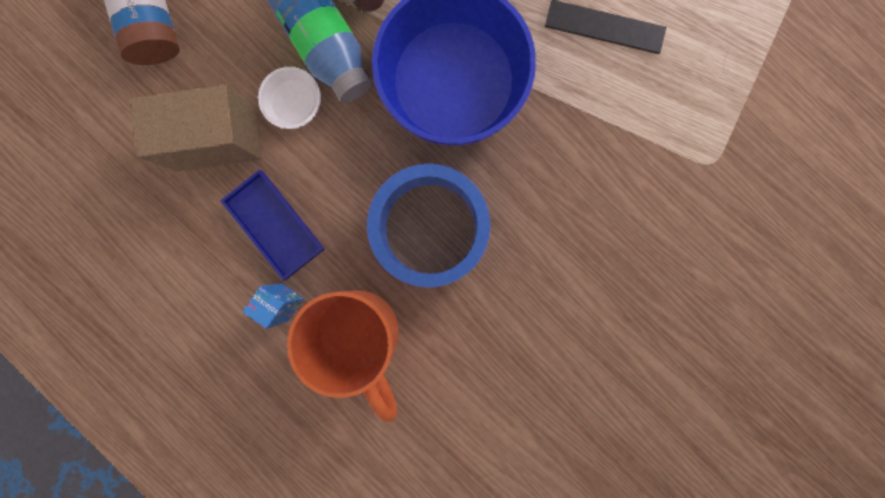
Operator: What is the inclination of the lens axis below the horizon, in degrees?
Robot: ~88 degrees
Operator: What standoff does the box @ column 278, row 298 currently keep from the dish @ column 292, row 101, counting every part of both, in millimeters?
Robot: ~130 millimeters
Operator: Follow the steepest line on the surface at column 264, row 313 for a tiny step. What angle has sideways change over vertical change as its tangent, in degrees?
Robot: ~89 degrees
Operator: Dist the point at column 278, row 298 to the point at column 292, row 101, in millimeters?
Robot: ~173 millimeters
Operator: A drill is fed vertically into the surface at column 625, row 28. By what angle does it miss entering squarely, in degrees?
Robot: ~0 degrees
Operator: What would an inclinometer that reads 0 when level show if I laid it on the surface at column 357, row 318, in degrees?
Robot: ~0 degrees
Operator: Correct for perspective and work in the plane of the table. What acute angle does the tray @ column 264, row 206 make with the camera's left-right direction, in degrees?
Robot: ~51 degrees
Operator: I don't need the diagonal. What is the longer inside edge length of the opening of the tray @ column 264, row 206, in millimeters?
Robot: ~81 millimeters
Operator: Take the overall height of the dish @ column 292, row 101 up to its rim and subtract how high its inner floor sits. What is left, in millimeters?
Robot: ~11 millimeters
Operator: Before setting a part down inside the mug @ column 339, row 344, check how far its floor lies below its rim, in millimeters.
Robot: ~81 millimeters
